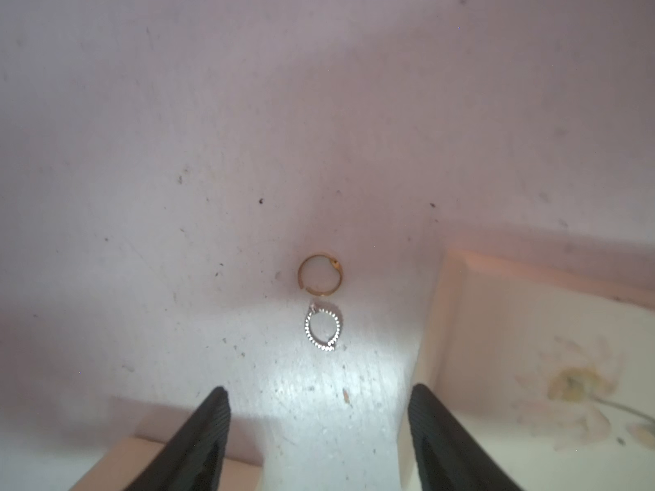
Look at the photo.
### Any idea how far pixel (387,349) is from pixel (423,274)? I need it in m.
0.037 m.

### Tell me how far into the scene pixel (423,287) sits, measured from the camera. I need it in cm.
12.2 cm.

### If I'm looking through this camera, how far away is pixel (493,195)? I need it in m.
0.113 m.

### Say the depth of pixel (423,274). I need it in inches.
4.8 in.

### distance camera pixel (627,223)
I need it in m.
0.107 m.

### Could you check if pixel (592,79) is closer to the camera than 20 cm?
Yes.

